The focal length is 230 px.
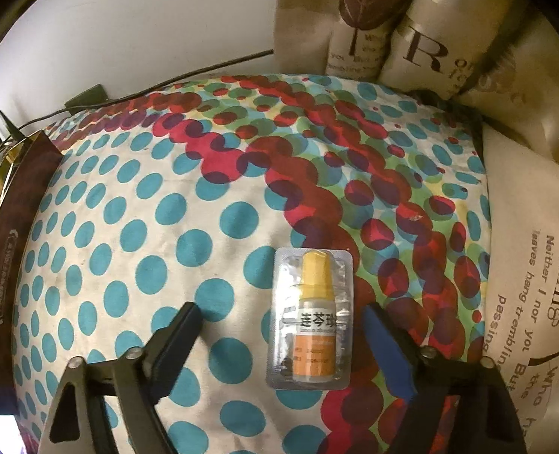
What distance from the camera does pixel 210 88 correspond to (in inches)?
8.31

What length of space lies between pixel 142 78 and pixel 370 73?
0.927ft

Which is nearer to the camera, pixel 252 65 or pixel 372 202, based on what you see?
pixel 372 202

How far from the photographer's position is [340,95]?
0.198 meters

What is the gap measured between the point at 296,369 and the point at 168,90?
0.962ft

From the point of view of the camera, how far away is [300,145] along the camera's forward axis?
16.3cm

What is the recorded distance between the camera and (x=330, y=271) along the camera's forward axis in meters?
0.119

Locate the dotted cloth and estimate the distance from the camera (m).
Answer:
[132,214], 0.142 m

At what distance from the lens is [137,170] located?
0.160m

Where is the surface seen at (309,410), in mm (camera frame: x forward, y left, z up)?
(89, -15, -93)

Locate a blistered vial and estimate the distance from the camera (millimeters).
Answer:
(312, 322), 95 millimeters

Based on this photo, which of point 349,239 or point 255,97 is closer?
point 349,239

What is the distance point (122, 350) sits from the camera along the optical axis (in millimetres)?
101

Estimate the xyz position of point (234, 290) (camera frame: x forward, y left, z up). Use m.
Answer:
(0.118, 0.024, -0.033)

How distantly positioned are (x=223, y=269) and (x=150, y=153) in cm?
12.6

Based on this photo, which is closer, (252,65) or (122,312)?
(122,312)

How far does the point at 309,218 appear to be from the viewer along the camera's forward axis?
5.33 inches

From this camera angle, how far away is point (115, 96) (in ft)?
0.777

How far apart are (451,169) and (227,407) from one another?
24.8 centimetres
